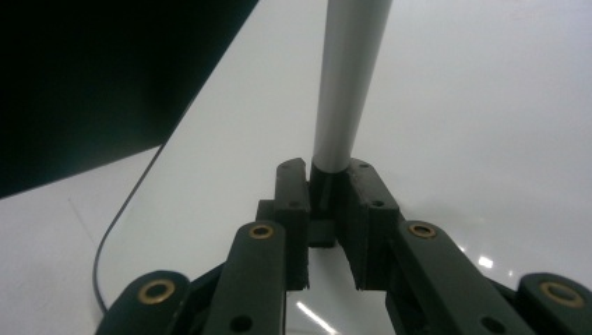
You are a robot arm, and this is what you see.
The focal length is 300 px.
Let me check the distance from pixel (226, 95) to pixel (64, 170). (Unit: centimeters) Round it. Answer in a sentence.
The Euclidean distance from pixel (226, 95) to pixel (64, 170) measures 29 cm.
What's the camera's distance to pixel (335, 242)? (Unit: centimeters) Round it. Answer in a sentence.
From where the picture was taken, pixel (335, 242) is about 10 cm away.
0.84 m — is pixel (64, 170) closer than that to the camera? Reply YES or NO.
YES
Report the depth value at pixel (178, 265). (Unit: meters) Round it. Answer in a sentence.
Pixel (178, 265) lies at roughly 0.15 m from the camera.
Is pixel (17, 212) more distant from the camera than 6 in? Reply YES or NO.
YES
